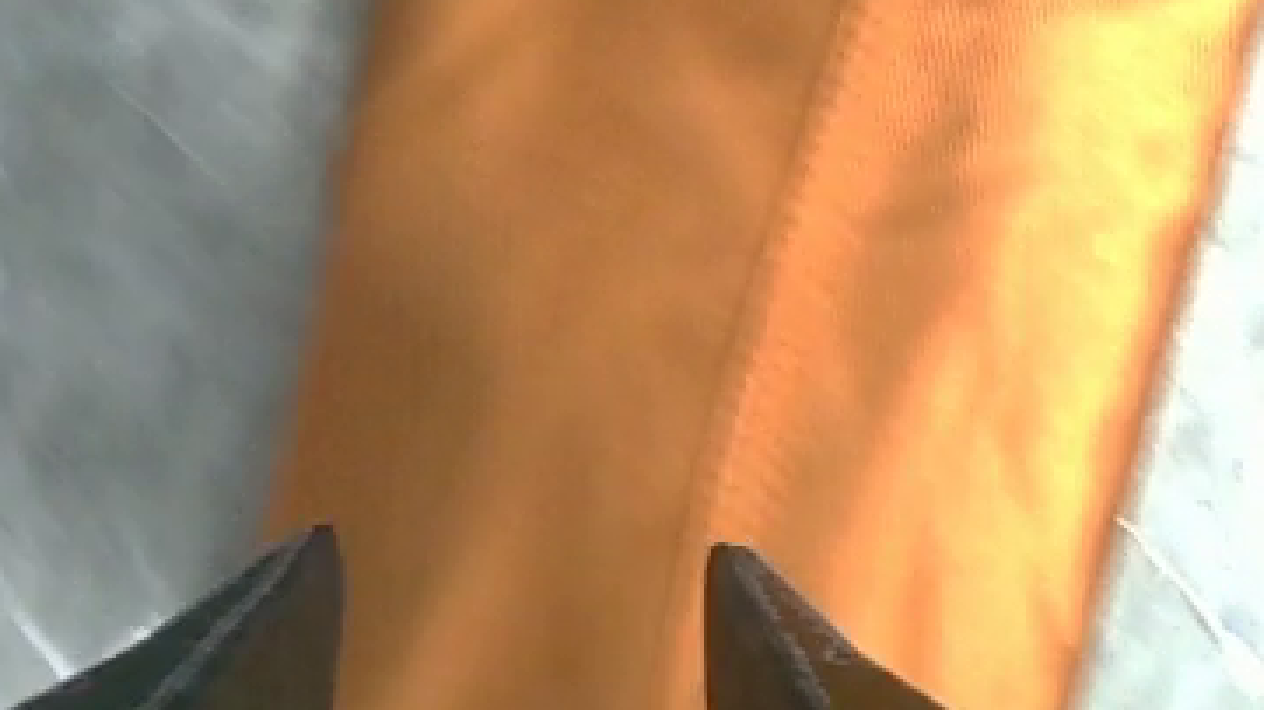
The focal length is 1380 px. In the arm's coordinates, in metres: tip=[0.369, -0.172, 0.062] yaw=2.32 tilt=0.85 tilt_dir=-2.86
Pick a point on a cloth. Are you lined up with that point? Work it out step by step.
Cloth: pixel (775, 183)
Spot straight below the gripper: (375, 493)
Offset right in the image ≈ 0.066 m
Offset up in the image ≈ 0.043 m
Image right, in the arm's axes = (cos(yaw), sin(yaw)) = (cos(2.32), sin(2.32)) = (-0.681, 0.732)
Image up, in the arm's axes = (-sin(yaw), cos(yaw)) = (-0.732, -0.681)
Move = offset right × image right + offset up × image up = 0.066 × (-0.681, 0.732) + 0.043 × (-0.732, -0.681) = (-0.076, 0.019) m
New position = tip + move = (0.369, -0.172) + (-0.076, 0.019) = (0.293, -0.153) m
Distance to move = √((-0.076)² + 0.019²) = 0.078 m
Lined up (within 0.02 m)? 0.078 ≥ 0.02, so no
